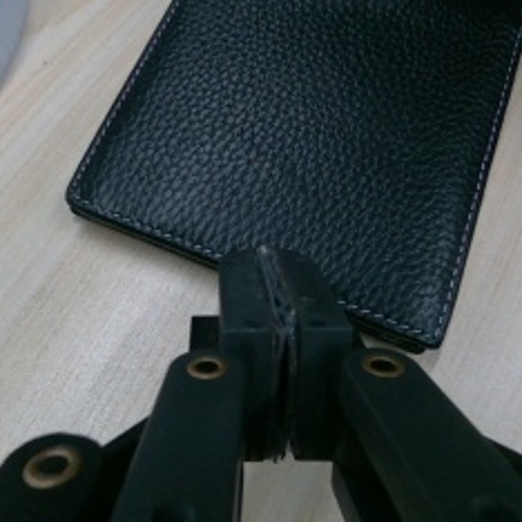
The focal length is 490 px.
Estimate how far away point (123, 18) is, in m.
0.163
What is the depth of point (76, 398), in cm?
11.4
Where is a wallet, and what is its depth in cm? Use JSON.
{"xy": [300, 132], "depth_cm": 12.6}
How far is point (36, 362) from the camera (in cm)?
11.8
